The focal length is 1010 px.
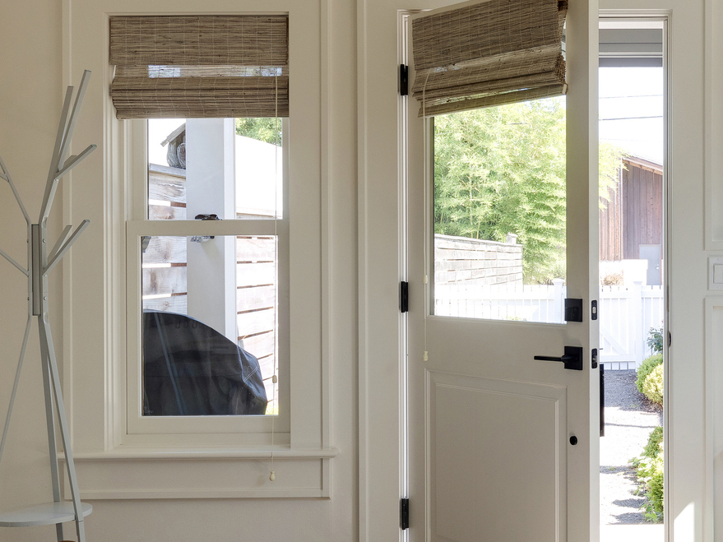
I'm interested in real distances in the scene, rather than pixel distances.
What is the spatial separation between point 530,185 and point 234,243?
1.13 m

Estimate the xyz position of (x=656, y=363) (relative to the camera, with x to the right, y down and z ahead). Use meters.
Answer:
(1.73, 0.55, 5.72)

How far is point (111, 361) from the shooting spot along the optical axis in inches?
150

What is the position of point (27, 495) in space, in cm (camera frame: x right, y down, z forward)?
(-114, 79, 385)

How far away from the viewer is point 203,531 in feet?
12.3

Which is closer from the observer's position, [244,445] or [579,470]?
[579,470]

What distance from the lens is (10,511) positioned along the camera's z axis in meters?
3.64

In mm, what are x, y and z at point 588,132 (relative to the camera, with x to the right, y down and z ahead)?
(692, -426, 3020)

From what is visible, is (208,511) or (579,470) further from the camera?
(208,511)

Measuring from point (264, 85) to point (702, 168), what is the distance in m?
1.58

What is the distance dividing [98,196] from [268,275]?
0.64m

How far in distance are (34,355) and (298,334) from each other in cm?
92

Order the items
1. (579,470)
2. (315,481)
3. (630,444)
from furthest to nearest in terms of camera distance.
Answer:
(630,444) > (315,481) > (579,470)

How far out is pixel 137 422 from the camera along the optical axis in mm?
3862

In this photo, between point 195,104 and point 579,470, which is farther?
point 195,104

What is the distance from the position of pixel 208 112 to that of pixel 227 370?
93 cm

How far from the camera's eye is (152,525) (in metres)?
3.79

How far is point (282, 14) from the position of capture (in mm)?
3697

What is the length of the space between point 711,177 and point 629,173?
3.34 meters

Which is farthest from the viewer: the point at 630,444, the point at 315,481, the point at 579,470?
the point at 630,444

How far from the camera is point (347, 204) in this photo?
3648 mm

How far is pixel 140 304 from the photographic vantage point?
12.6 ft

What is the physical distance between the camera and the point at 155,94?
12.5 ft
